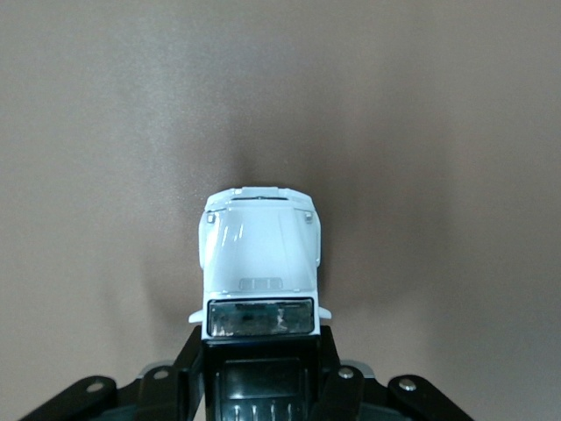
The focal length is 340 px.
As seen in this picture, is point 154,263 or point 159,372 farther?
point 154,263

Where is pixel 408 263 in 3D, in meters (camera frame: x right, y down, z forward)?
(0.063, 0.025, 0.171)

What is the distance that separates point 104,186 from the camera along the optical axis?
154 millimetres

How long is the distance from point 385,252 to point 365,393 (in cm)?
7.5

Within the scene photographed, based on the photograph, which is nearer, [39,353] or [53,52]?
[53,52]

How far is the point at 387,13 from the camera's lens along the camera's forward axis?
0.495 feet

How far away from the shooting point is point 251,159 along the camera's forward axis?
157mm

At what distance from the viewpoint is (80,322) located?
6.45 inches

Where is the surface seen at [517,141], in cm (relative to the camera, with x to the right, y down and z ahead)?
(11.5, -3.6, 16.5)

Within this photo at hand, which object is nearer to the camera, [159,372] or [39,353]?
[159,372]

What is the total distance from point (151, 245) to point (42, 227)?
5.0 cm

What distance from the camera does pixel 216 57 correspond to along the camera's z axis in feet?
0.489

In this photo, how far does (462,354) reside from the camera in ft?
0.597

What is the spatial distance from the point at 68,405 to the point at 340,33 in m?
0.171

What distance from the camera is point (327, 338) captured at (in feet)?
0.471

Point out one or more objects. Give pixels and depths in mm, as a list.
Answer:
- white jeep toy [259, 263]: 128 mm

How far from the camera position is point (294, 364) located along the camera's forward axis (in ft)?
0.395

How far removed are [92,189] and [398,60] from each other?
152 mm
